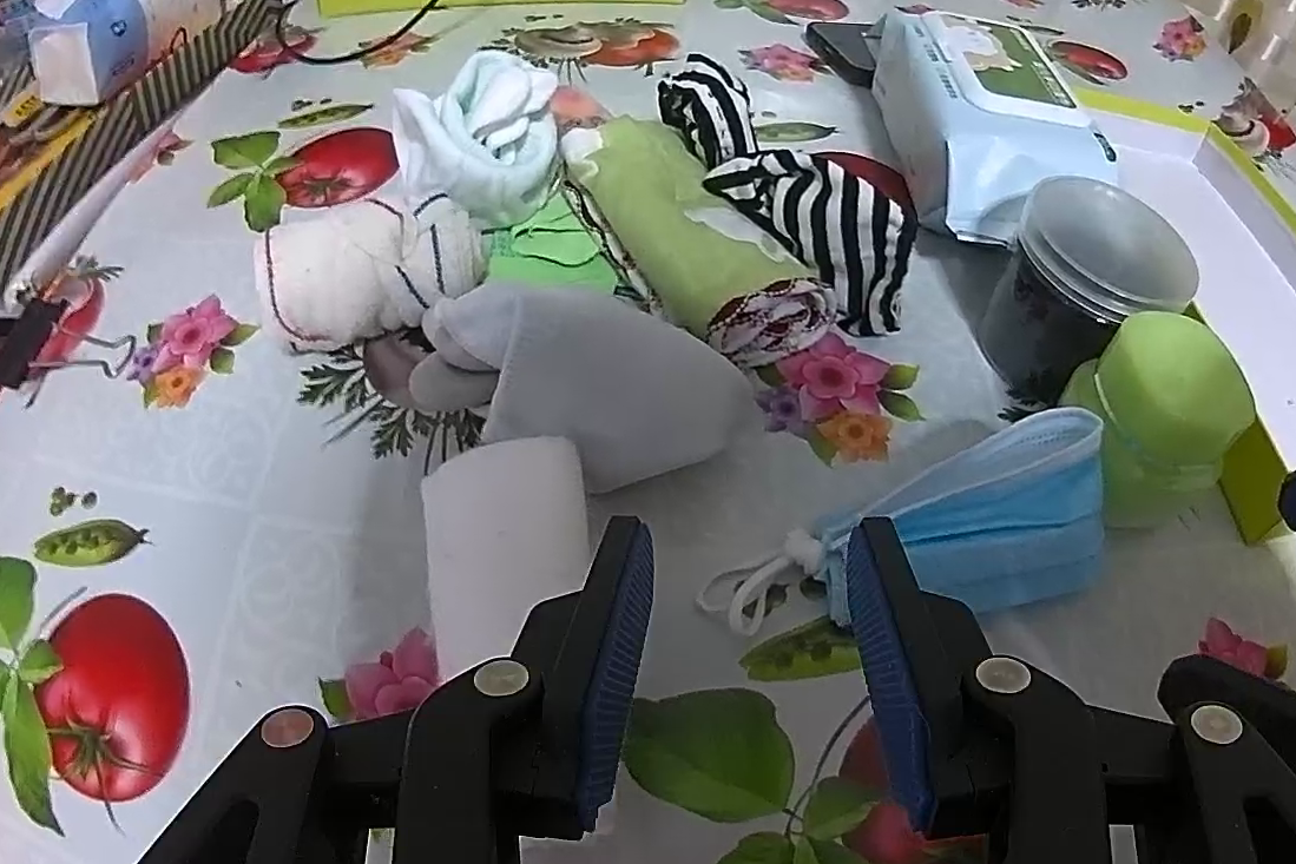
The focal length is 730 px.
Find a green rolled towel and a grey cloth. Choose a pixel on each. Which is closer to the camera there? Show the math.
Green rolled towel: at (690, 225), depth: about 23.3 cm
Grey cloth: at (607, 378), depth: about 18.6 cm
Compare the depths: 18.6 < 23.3
Answer: grey cloth
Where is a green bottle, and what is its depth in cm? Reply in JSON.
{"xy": [1162, 414], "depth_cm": 17.5}
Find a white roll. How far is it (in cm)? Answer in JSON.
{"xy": [507, 543], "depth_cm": 17.1}
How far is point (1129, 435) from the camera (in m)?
0.185
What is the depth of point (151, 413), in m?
0.197
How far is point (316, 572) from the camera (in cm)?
17.4
